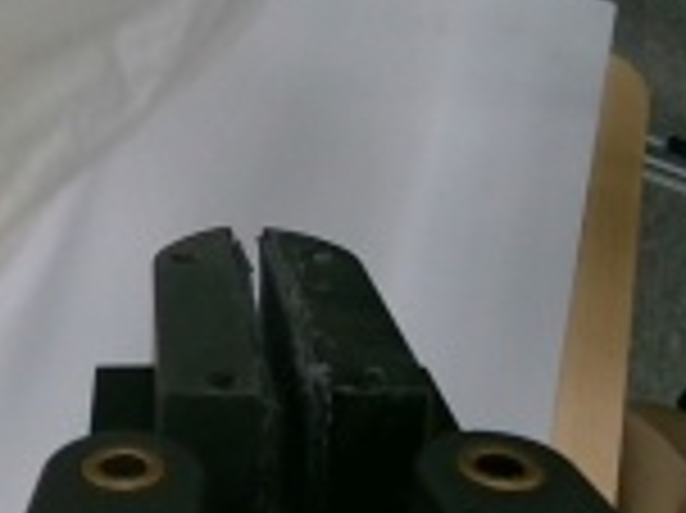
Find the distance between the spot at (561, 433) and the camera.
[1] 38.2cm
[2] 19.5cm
[1]
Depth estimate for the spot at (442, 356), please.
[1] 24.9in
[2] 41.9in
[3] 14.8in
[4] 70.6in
[3]
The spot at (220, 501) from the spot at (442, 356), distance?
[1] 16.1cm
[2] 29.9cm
[2]
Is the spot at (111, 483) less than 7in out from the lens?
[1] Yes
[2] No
[1]
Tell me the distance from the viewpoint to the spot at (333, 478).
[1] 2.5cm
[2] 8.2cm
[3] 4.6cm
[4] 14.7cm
[2]
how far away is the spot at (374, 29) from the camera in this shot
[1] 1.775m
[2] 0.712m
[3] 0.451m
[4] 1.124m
[3]
